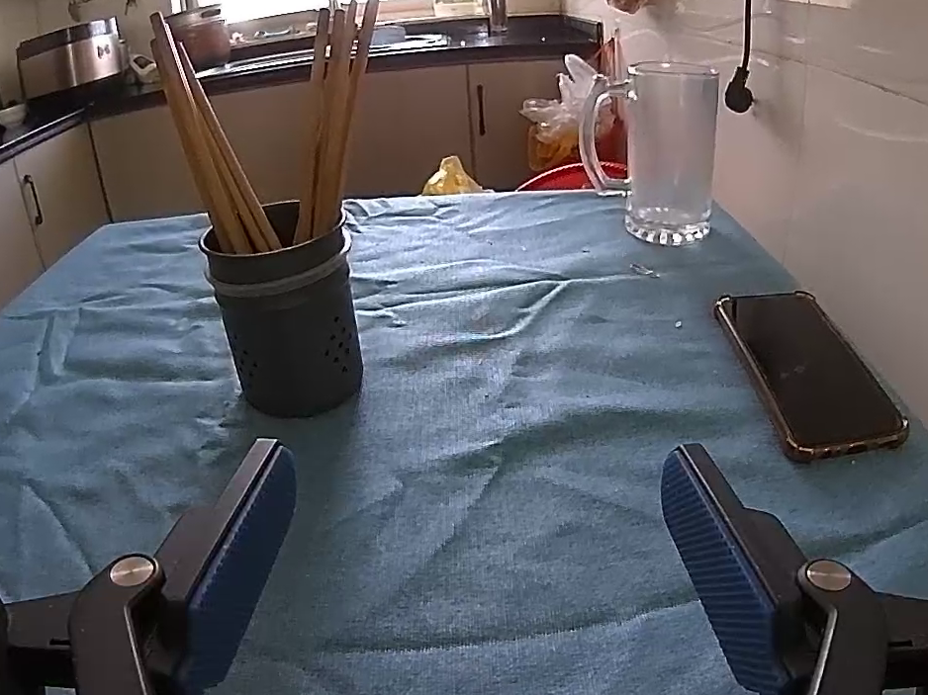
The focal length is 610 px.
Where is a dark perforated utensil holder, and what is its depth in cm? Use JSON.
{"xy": [287, 306], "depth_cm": 29.6}
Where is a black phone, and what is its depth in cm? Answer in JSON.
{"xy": [825, 400], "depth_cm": 29.9}
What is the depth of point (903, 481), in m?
0.245
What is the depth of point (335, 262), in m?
0.310
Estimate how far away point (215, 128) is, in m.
0.315
